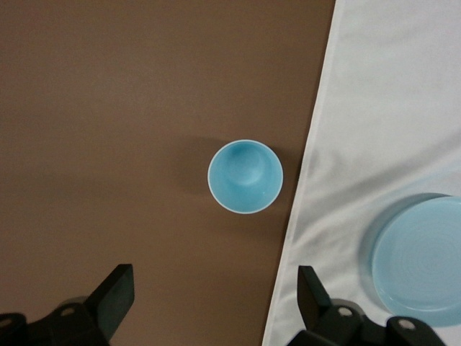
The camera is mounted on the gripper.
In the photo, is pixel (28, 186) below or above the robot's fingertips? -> above
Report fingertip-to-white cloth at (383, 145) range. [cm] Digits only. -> 30.1
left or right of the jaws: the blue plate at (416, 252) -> right
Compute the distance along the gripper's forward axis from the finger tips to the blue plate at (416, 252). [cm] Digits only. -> 21.2
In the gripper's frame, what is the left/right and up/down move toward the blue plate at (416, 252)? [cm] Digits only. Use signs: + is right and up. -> 26.3, -6.2
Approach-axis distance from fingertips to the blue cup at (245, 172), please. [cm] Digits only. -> 20.9
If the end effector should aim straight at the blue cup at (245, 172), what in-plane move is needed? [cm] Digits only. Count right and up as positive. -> 2.7, 4.9
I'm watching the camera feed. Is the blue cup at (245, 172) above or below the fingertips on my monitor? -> above
